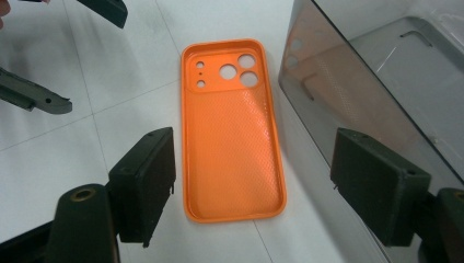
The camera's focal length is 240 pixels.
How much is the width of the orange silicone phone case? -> ~0.076m
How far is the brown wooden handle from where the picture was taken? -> not in this picture
